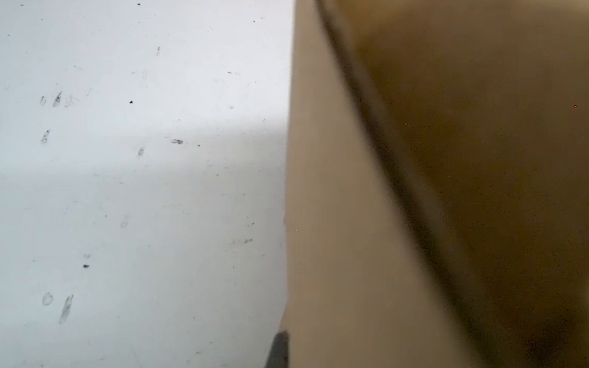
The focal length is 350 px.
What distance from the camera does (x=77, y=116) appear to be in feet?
0.810

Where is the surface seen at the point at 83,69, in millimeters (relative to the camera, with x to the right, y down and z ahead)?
(-170, -88, 278)

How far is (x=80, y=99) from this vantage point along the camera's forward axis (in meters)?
0.257

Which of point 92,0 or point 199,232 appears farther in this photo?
point 92,0

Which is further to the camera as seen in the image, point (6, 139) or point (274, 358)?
point (6, 139)

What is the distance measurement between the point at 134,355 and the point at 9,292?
0.227 ft

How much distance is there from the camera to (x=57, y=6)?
33.3 centimetres

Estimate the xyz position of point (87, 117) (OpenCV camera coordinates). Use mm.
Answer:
(-146, -45, 247)

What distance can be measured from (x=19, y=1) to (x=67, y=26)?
2.76 inches

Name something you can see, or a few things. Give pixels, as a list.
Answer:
- cardboard side wall [505, 114]

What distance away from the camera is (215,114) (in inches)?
10.30

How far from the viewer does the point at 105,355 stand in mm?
161

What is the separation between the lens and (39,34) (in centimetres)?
30.2

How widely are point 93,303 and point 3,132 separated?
0.139 metres

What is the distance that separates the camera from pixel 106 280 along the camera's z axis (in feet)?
0.594

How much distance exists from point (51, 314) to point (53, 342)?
0.041ft

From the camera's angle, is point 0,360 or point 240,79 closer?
point 0,360

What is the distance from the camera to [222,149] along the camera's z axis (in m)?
0.241
